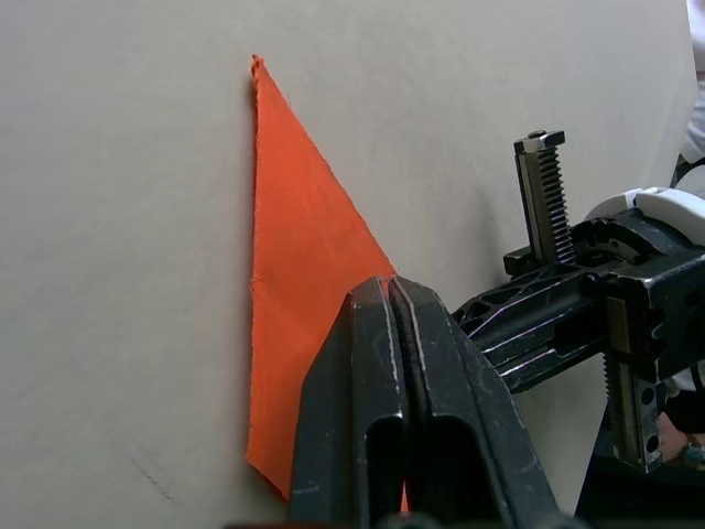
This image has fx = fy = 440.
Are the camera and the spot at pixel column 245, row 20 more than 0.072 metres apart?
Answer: Yes.
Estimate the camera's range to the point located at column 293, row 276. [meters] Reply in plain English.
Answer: The point located at column 293, row 276 has a depth from the camera of 0.103 metres.
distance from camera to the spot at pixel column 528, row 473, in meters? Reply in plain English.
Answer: The estimated depth of the spot at pixel column 528, row 473 from the camera is 0.054 metres.
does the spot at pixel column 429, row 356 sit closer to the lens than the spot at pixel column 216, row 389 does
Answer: Yes.
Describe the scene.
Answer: A black gripper is closed on an orange, triangular piece of fabric-like material over a pale, plain surface. Another black robotic mechanism with toothed racks and a white part is on the right. Part of a person seems to be visible at the far right edge.
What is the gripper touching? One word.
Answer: Cloth
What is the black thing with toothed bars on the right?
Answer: It is a robotic gripper mechanism.
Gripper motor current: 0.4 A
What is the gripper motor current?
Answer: The gripper motor current is 0.4 A.
